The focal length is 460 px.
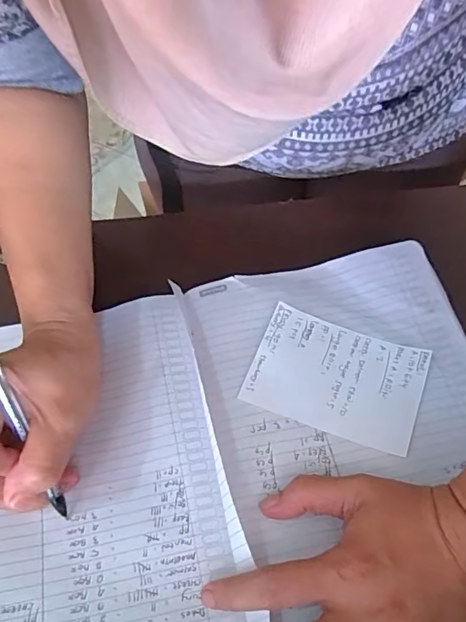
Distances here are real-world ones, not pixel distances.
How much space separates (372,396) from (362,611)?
0.134 metres

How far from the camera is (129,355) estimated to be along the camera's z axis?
0.308 m

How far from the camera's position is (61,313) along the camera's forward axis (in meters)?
0.274

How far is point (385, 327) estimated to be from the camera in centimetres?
31.7

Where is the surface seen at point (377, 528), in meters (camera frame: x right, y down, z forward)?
(0.068, 0.104, 0.198)

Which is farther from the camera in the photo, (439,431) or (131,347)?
(131,347)

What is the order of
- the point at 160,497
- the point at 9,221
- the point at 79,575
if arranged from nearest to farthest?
the point at 79,575 < the point at 160,497 < the point at 9,221

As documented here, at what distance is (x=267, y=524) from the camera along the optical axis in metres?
0.230

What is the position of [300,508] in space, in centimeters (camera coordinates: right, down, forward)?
(3.5, 10.5, 22.2)

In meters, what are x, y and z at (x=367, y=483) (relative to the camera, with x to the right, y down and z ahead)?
(0.069, 0.090, 0.220)

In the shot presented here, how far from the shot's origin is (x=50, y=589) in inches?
8.34

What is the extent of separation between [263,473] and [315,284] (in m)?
0.148

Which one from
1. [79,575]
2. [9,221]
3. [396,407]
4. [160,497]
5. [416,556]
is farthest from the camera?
[9,221]

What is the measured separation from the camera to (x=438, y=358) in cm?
29.6

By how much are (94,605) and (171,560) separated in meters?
0.044

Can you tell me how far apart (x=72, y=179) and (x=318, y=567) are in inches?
11.11

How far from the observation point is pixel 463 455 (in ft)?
0.838

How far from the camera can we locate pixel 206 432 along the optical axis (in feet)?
0.882

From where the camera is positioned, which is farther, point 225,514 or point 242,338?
point 242,338

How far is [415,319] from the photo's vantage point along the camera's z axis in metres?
0.317

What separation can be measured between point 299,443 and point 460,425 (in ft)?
0.321

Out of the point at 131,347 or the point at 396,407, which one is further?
the point at 131,347

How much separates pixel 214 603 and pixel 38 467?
0.353ft
